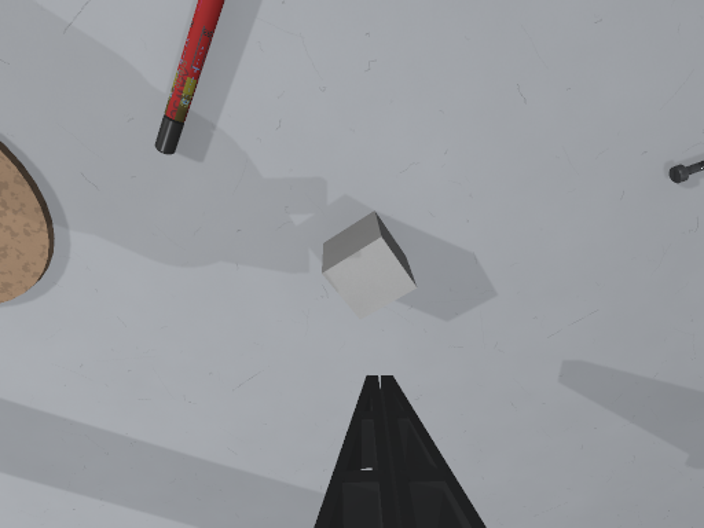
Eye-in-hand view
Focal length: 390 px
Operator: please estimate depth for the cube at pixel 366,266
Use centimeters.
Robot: Looks like 15.6 centimeters.
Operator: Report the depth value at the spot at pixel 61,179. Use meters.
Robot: About 0.163 meters.
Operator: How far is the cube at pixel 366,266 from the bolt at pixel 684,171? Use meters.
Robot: Around 0.143 meters, point to point.
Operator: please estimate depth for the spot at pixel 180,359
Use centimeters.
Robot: The spot at pixel 180,359 sits about 21.2 centimeters away.
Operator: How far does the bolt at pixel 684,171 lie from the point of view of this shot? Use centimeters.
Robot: I'd say 16.5 centimeters.
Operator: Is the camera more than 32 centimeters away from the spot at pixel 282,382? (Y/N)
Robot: N.
